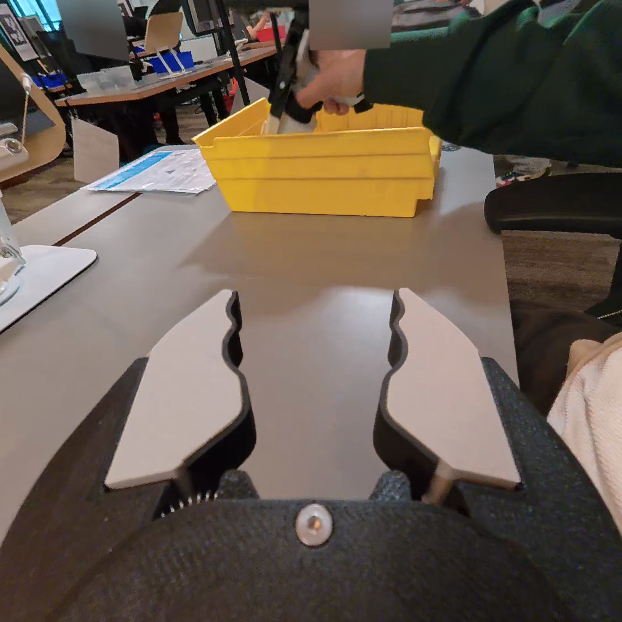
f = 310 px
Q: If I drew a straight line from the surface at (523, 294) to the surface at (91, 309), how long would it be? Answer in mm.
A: 1407
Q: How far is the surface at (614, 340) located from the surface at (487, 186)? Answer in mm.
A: 247
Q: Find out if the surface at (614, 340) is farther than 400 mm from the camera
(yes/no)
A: No.
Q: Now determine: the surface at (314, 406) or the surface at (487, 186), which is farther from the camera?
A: surface at (487, 186)
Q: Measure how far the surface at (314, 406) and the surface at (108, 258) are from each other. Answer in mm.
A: 364
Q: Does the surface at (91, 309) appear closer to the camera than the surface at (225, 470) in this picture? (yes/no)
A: No.
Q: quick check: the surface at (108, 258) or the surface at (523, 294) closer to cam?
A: surface at (108, 258)
